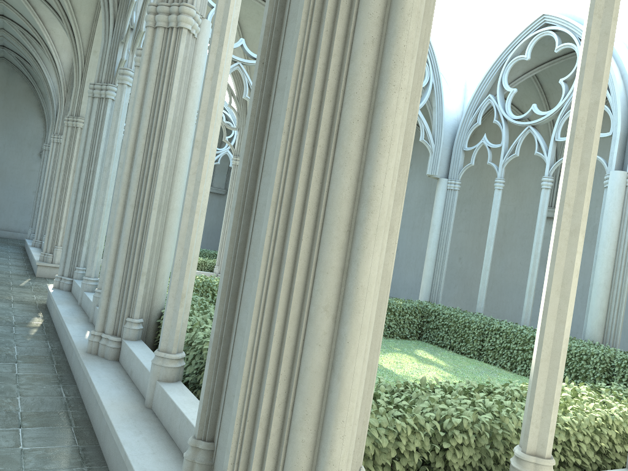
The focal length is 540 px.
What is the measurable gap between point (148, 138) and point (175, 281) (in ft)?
6.57

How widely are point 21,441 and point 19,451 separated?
0.19m

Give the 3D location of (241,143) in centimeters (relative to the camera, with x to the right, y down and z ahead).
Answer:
(-214, -270, 1601)

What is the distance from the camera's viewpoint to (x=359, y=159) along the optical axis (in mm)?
2269

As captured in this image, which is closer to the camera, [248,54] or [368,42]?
[368,42]

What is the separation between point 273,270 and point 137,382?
3.04 metres

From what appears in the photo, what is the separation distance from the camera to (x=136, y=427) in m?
3.84

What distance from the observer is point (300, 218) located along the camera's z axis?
2.30 m

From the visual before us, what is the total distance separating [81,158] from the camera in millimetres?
9687

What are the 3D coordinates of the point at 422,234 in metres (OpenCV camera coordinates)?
(4.16, -0.04, 20.92)

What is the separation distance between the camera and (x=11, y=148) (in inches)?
951

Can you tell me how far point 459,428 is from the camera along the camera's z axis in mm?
3484

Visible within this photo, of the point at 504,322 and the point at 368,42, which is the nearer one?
the point at 368,42

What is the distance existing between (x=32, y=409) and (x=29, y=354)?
1.96 meters

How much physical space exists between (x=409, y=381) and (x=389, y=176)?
92.2 inches

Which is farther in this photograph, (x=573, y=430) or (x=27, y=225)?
(x=27, y=225)

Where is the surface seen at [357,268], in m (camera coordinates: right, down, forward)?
(0.18, 0.13, 2.22)

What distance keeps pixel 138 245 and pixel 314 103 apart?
3.79m

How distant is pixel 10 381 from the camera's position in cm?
543

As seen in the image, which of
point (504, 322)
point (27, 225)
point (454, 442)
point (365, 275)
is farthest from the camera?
point (27, 225)

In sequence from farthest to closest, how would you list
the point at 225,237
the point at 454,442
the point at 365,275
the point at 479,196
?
1. the point at 479,196
2. the point at 225,237
3. the point at 454,442
4. the point at 365,275

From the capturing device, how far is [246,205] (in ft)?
8.74

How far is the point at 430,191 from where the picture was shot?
2088 centimetres
